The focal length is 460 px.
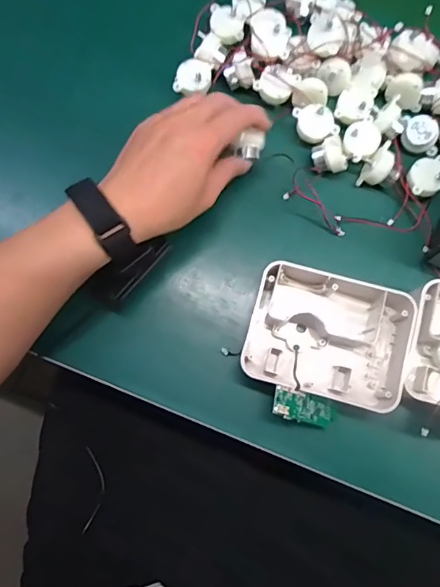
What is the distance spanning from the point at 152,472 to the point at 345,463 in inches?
7.83

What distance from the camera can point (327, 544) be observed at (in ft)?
1.517

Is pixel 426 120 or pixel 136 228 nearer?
pixel 136 228

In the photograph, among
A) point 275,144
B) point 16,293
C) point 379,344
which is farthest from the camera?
point 275,144

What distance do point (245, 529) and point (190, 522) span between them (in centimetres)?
5.8

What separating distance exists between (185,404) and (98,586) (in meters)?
0.207

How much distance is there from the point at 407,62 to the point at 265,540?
479 mm

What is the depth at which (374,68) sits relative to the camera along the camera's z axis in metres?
0.429

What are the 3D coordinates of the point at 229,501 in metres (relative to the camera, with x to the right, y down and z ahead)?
(0.010, 0.219, 0.488)

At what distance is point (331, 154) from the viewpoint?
41.4 cm

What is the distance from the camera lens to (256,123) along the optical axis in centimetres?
37.7

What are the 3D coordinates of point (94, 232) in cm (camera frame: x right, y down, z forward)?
(-9.0, -4.4, 33.3)

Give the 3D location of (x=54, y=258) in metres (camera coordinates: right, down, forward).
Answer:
(-0.117, -0.025, 0.325)

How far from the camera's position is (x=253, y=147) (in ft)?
1.337

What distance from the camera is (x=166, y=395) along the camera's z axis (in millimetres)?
404

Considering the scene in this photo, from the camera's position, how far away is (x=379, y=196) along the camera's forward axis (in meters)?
0.431

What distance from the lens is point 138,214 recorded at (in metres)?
0.339

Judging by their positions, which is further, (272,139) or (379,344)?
(272,139)

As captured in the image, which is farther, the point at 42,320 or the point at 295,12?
the point at 295,12

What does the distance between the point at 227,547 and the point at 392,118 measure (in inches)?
17.67

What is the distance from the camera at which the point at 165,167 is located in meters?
0.341

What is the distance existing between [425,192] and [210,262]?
0.201m

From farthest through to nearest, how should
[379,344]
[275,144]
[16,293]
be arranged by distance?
[275,144], [379,344], [16,293]
